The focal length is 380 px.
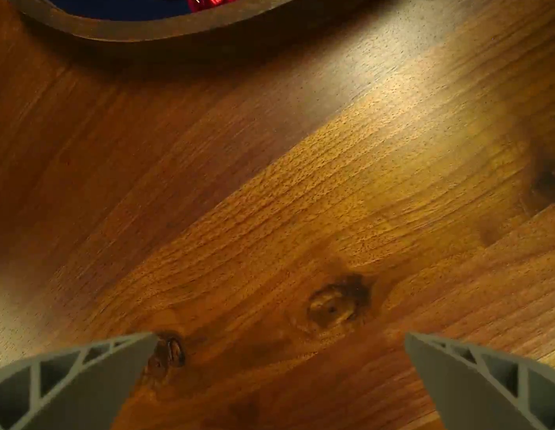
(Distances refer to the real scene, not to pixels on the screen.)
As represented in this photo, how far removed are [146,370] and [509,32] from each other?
353mm

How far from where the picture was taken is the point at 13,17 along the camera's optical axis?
0.316 metres

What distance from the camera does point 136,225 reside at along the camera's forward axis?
0.940 feet

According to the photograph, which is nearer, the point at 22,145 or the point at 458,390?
the point at 458,390

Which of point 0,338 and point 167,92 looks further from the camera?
point 0,338

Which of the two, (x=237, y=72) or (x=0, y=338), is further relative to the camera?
(x=0, y=338)

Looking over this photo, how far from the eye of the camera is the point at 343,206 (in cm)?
25.2

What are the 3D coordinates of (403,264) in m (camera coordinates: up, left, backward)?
(-0.032, -0.082, -0.244)

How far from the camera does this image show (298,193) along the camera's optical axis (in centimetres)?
25.9

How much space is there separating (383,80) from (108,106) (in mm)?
206

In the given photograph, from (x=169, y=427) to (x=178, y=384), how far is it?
39 millimetres

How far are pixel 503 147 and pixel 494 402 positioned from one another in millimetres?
205

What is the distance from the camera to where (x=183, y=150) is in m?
0.277

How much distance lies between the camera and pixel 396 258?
245mm

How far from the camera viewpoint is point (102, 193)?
0.963ft

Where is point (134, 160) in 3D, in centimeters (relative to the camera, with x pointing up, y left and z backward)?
(4.2, 10.8, -28.7)

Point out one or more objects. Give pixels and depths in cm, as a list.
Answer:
- tray (159, 26): 23.1 cm

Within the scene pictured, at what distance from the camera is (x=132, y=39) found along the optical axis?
0.235 meters
